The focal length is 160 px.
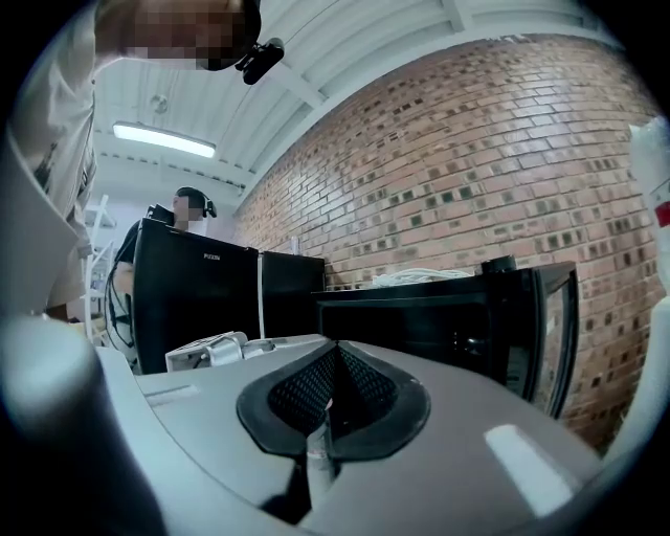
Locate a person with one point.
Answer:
(187, 209)

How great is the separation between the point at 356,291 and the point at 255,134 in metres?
2.297

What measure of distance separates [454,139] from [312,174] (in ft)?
2.899

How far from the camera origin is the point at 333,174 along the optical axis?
89.8cm

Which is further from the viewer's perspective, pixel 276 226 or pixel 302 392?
pixel 276 226

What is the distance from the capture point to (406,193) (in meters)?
0.606

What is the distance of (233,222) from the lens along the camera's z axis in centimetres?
240.3

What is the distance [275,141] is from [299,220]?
1398 mm

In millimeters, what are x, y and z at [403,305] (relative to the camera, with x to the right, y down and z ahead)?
(101, 63, 223)

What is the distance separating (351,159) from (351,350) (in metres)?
0.974

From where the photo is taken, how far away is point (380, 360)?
7.9cm

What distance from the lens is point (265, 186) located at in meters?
1.604

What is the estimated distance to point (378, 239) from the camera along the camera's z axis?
68.2cm

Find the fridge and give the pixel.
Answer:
(419, 315)

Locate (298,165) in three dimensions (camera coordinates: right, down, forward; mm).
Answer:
(-309, -804, 1172)

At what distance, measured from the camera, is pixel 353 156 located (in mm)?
806

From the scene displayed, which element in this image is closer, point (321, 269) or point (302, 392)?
point (302, 392)

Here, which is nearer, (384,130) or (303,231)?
(384,130)

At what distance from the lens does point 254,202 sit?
5.793 ft
